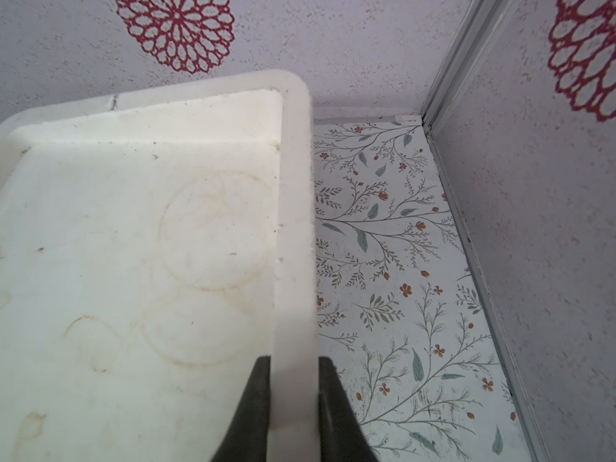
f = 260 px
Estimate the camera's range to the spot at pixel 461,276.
approximately 39.8 centimeters
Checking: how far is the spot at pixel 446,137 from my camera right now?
approximately 53.2 centimeters
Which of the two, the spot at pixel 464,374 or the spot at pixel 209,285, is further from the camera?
the spot at pixel 464,374
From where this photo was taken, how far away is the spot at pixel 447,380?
approximately 34.0 centimeters
